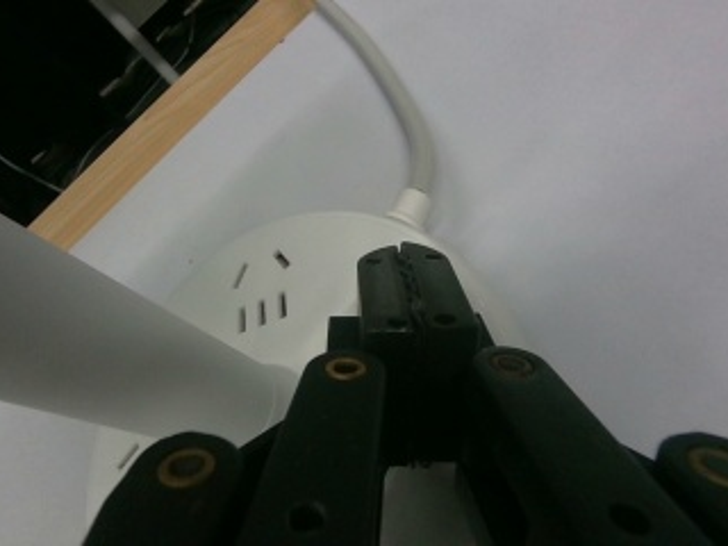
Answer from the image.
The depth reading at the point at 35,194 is 1.589 metres.
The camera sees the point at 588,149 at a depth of 0.147 metres.
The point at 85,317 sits 0.069 metres from the camera.
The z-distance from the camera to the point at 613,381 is 0.117 metres.
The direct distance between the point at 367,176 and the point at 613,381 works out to 0.106 metres.
